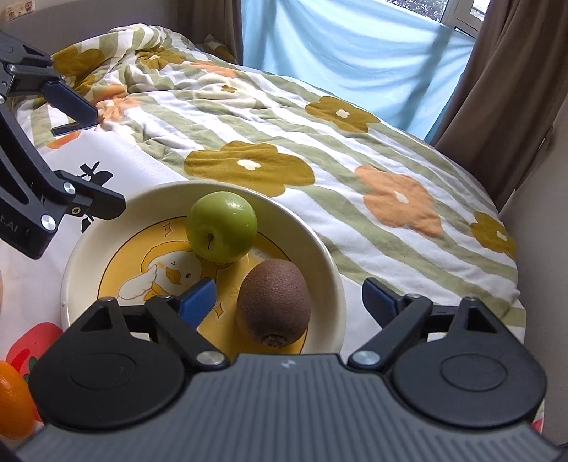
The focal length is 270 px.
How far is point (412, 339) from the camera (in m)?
0.070
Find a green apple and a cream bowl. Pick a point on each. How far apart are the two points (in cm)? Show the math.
Green apple: at (222, 226), depth ≈ 18.1 cm
Cream bowl: at (330, 284), depth ≈ 18.8 cm
Difference in the image plane ≈ 8.8 cm
Depth difference = 18.8 − 18.1 = 0.7 cm
Distance = √(difference in the image plane² + depth difference²) = √(8.8² + 0.7²) = 8.8 cm
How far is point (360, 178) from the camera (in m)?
0.693
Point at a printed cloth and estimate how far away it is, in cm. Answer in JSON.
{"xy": [117, 156], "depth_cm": 27.4}
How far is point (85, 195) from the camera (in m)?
0.102
